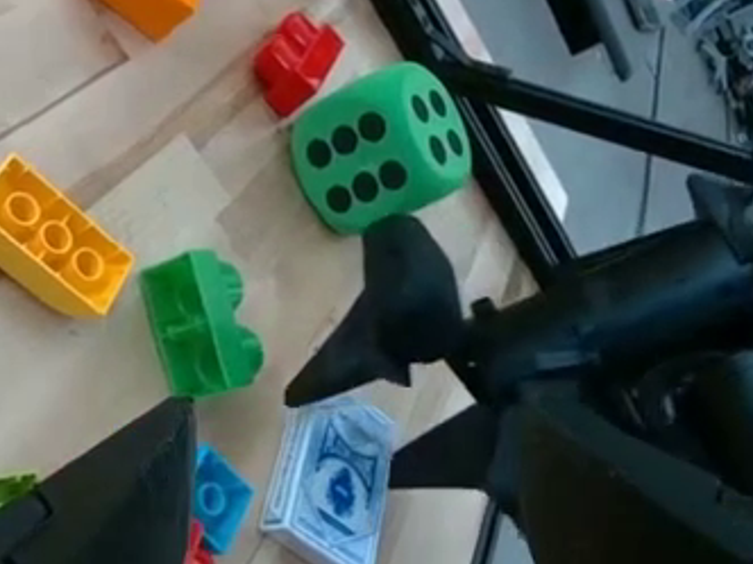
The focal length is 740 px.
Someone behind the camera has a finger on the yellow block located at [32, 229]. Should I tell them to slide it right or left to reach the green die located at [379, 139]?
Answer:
right
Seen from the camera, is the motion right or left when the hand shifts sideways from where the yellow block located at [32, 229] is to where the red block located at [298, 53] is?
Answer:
right
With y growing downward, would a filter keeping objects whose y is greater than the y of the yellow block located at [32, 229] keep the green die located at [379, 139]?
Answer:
no
